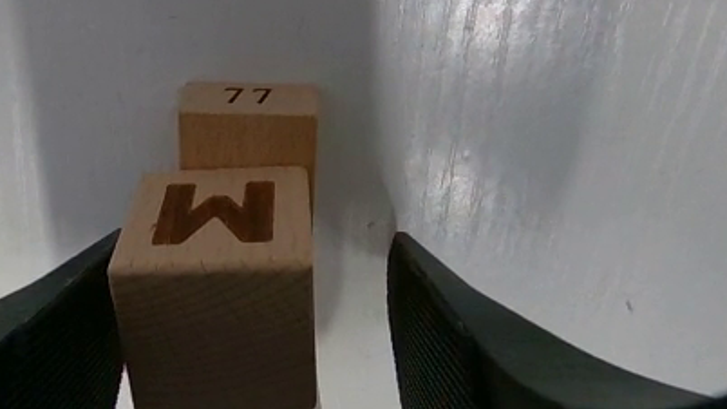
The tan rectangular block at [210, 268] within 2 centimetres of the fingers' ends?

no

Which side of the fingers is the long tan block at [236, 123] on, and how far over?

I need to move sideways to line up with the long tan block at [236, 123], and the move is 0.3 centimetres to the left.

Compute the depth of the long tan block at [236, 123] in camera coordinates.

Relative to the camera, the long tan block at [236, 123] sits at a depth of 12.4 centimetres.

